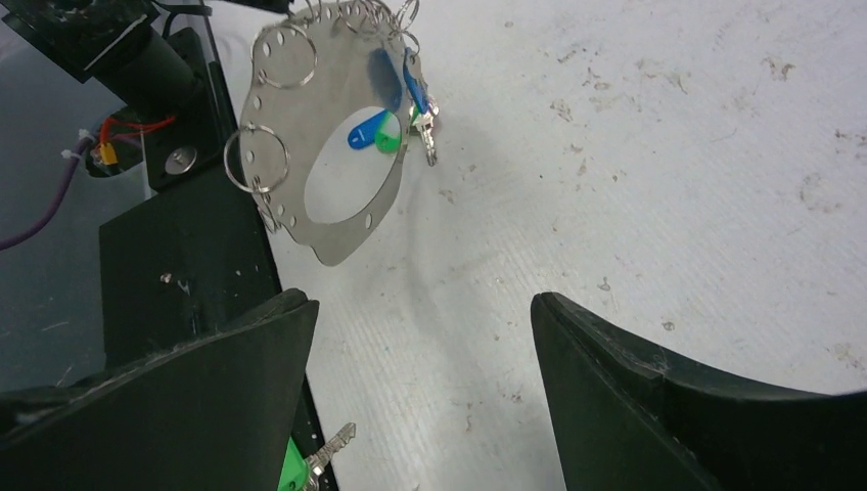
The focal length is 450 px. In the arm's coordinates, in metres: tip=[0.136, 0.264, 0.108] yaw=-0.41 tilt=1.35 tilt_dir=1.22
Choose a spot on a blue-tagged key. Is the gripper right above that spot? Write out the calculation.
Blue-tagged key: pixel (362, 135)
Where the gripper would land: (476, 366)
Gap right in the picture ≈ -0.078 m
Gap up in the picture ≈ 0.174 m
Picture right, in the arm's axes = (cos(yaw), sin(yaw)) = (cos(-0.41), sin(-0.41)) = (0.917, -0.399)
Picture up, in the arm's axes = (-sin(yaw), cos(yaw)) = (0.399, 0.917)
Move = gap right × picture right + gap up × picture up = -0.078 × (0.917, -0.399) + 0.174 × (0.399, 0.917) = (-0.002, 0.191) m
Goal = tip + move = (0.136, 0.264) + (-0.002, 0.191) = (0.134, 0.455) m
Distance to move = √((-0.002)² + 0.191²) = 0.191 m
Lined up (within 0.02 m)? 0.191 ≥ 0.02, so no
